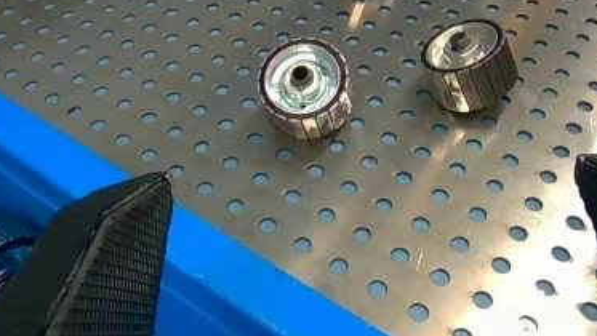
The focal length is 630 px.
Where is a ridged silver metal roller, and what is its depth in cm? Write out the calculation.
Position in the image: (468, 61)
Opposite edges: (429, 79), (511, 52)
Apparent span = √((511 - 429)² + (79 - 52)²) = 86 px
Physical span ≈ 3.6 cm
Depth = focal length × physical span / apparent span = 630 × 3.6 / 86 = 26.4 cm
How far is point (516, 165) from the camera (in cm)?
25.2
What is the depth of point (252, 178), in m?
0.249
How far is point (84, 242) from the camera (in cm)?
7.6
